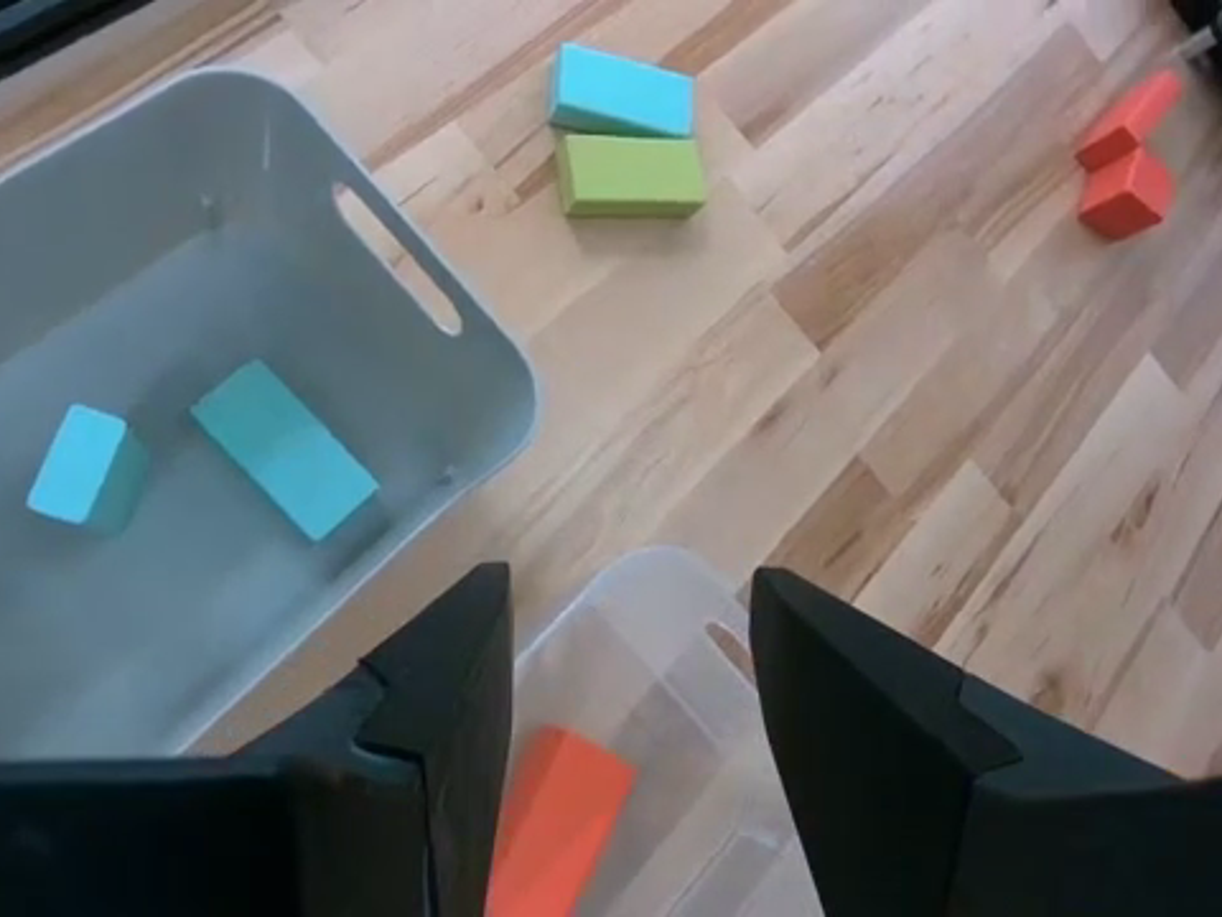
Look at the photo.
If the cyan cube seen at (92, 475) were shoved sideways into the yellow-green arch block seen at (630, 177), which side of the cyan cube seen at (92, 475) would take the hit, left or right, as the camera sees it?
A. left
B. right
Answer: B. right
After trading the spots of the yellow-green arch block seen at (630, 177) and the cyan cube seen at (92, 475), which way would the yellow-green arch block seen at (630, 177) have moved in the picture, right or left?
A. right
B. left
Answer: B. left
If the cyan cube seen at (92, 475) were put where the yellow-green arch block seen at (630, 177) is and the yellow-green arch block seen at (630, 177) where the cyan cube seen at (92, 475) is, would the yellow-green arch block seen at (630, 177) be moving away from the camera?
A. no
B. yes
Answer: A. no
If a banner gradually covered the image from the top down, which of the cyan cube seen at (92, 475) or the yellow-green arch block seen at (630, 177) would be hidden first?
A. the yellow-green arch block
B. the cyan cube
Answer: A. the yellow-green arch block
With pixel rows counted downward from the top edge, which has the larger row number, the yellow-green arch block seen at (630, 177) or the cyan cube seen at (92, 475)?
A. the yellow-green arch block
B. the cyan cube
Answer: B. the cyan cube
